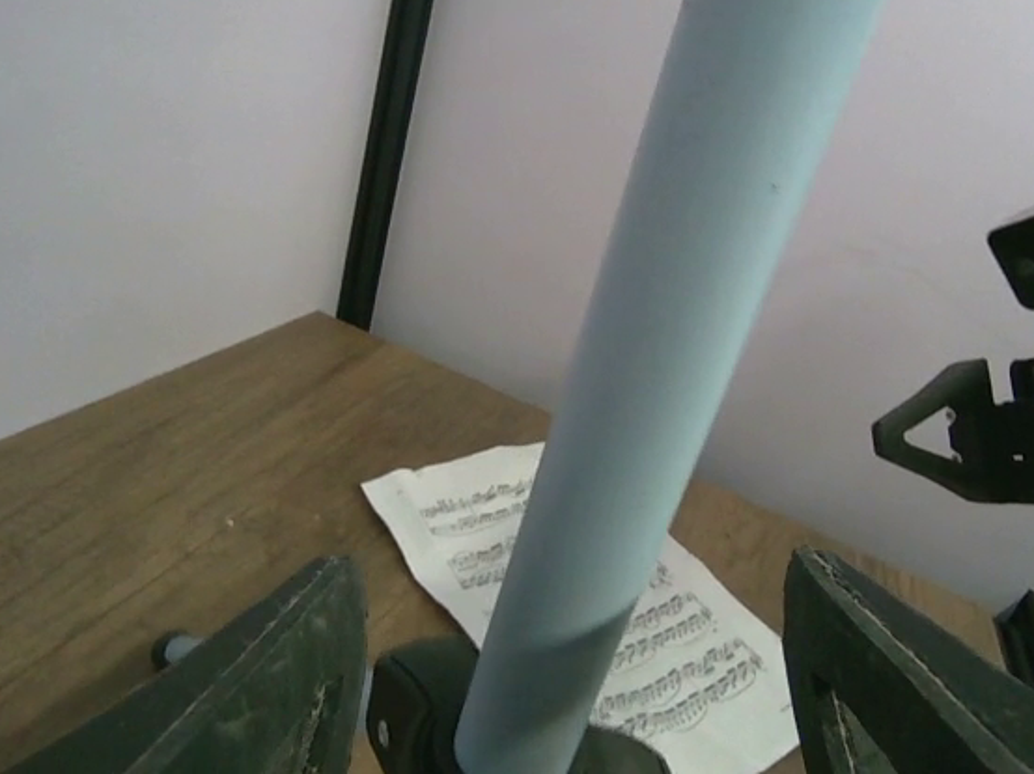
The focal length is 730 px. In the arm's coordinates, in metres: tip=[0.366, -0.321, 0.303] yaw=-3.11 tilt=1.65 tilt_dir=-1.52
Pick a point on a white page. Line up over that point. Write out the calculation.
White page: at (697, 689)
Where the gripper would land: (573, 598)
Gap right in the image ≈ 0.158 m
Gap up in the image ≈ 0.270 m, after correcting for the viewing angle (in raw pixels, the point is below the landing spot)
Image right, in the arm's axes = (cos(yaw), sin(yaw)) = (cos(-3.11), sin(-3.11)) = (-1.000, -0.032)
Image up, in the arm's axes = (-sin(yaw), cos(yaw)) = (0.032, -1.000)
Move = gap right × image right + gap up × image up = 0.158 × (-1.000, -0.032) + 0.270 × (0.032, -1.000) = (-0.149, -0.275) m
Target = tip + move = (0.366, -0.321) + (-0.149, -0.275) = (0.217, -0.596) m
Length of the move = √((-0.149)² + (-0.275)²) = 0.313 m
Lined up to begin with (within 0.02 m)? 0.313 ≥ 0.02, so no
